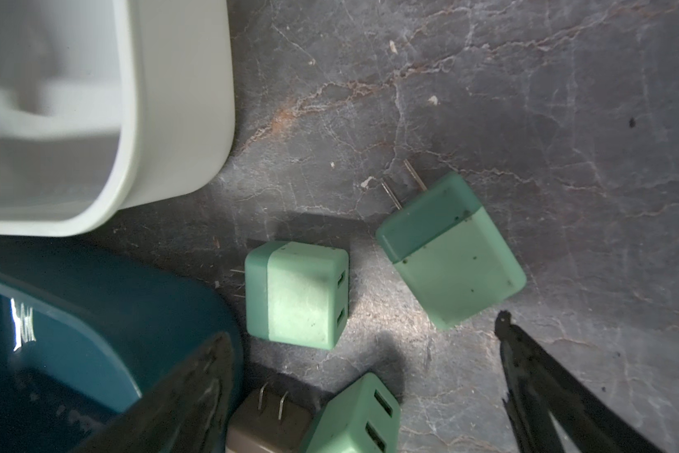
The TCP reaches the white tub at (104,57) after a tool-frame translation of seventeen centimetres to the left, nine centimetres up and thirteen centimetres forward.
In the end effector's own frame, reaching the mint green plug at (296,275) takes a move of three centimetres to the left, zero centimetres up and four centimetres forward.
